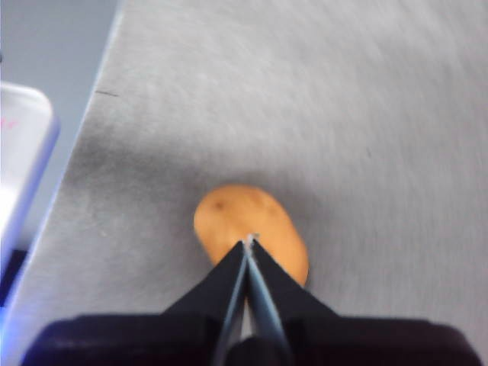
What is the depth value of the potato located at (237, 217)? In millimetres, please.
216 millimeters.
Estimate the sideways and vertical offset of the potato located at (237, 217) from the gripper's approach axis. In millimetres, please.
Left 8 millimeters; down 27 millimeters.
